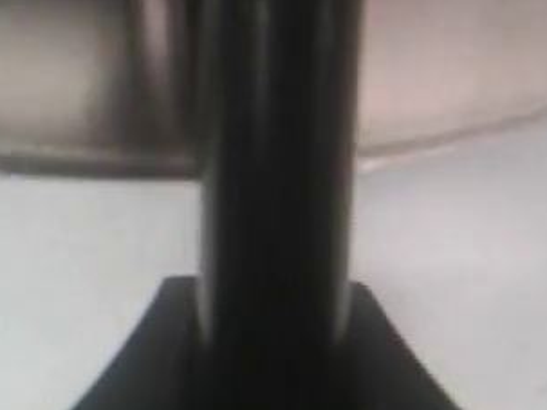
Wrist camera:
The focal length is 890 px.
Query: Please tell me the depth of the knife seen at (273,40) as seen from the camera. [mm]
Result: Around 93 mm
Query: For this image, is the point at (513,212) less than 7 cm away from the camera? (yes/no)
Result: No
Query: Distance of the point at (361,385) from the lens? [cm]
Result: Around 9.3 cm
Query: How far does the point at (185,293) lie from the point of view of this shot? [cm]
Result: Around 11.3 cm
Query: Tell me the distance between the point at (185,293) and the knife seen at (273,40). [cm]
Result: Around 3.6 cm
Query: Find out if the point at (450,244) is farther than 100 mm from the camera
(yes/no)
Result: Yes
